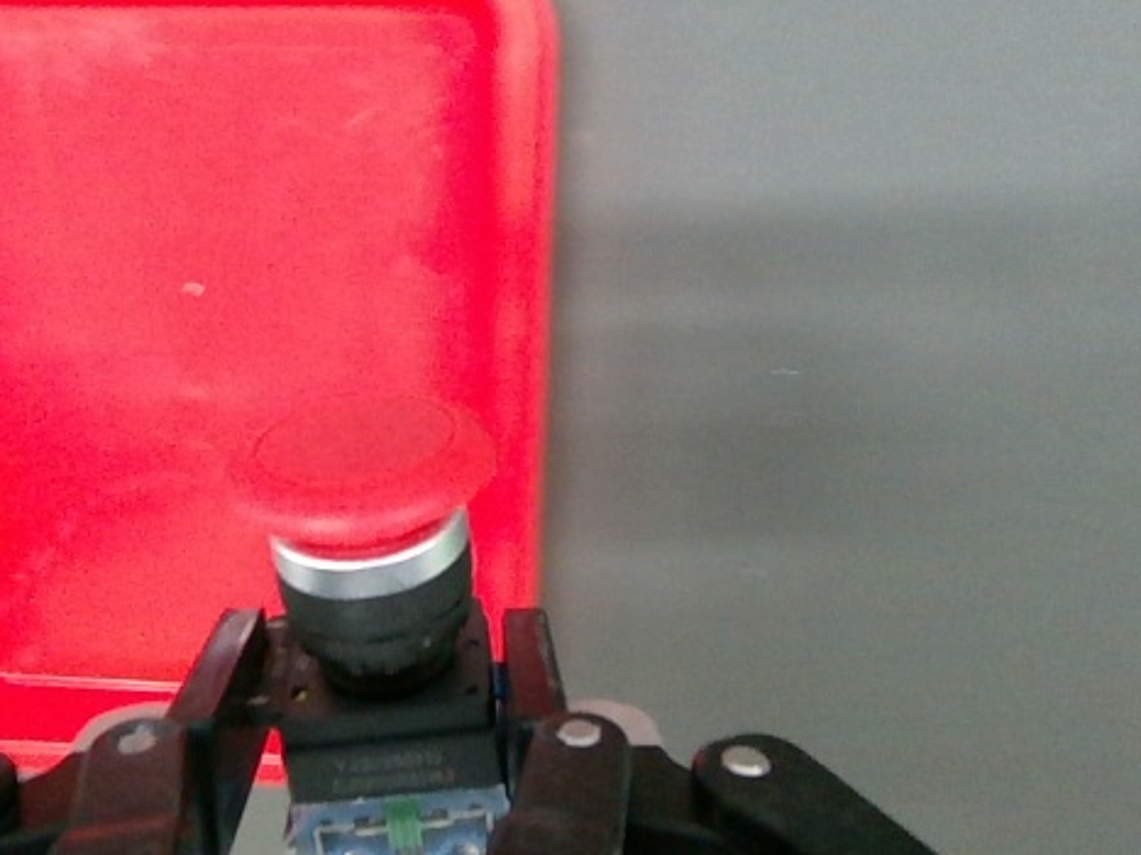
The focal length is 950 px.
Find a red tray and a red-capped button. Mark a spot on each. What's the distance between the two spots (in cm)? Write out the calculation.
Red tray: pixel (130, 189), depth: about 34.1 cm
Red-capped button: pixel (353, 480), depth: about 14.0 cm
Gap in the image plane: about 12.6 cm
Depth gap = 34.1 - 14.0 = 20.1 cm
Straight-line distance = sqrt(gap in the image plane^2 + depth gap^2) = sqrt(12.6^2 + 20.1^2) = 23.7 cm
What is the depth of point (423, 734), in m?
0.139
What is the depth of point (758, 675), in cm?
39.8
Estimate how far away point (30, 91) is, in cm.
33.2
